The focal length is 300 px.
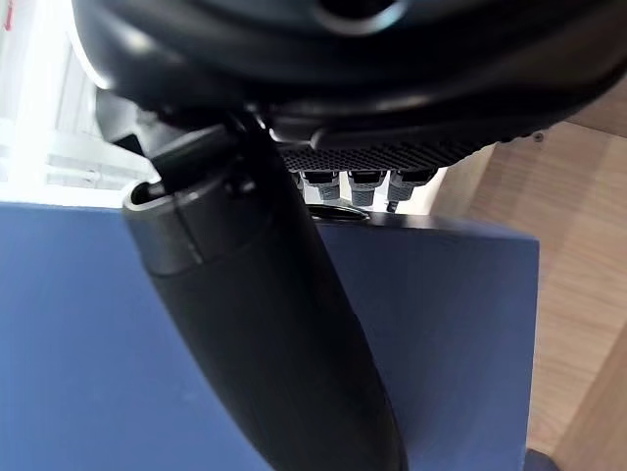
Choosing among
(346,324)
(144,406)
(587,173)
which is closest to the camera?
(346,324)

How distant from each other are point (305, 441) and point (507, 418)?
0.317 ft

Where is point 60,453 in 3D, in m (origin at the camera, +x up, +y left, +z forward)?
(-0.078, 0.094, 0.103)

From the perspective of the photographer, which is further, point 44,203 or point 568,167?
point 568,167

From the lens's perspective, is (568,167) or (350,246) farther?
(568,167)

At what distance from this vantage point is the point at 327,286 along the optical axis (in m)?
0.06

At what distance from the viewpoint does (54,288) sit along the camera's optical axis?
93 millimetres

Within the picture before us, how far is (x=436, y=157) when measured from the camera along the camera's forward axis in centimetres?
7.3

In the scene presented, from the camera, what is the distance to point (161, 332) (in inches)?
3.70

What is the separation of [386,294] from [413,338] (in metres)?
0.02

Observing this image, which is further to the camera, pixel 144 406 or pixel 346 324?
pixel 144 406

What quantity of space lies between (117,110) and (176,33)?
0.02 meters

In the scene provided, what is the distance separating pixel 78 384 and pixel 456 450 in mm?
140

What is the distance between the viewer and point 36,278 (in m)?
0.09

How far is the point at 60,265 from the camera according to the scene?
0.09 meters

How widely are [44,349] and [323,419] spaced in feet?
0.32

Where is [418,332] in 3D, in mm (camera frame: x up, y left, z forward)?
(-33, -34, 105)

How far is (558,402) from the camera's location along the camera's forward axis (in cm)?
47.6

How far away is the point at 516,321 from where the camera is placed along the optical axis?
11.0cm

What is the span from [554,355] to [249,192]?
23.61 inches

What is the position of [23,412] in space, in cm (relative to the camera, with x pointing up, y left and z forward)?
(-6.0, 10.2, 9.8)

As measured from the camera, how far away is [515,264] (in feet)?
0.34

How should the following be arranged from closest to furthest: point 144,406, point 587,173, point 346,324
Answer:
point 346,324, point 144,406, point 587,173
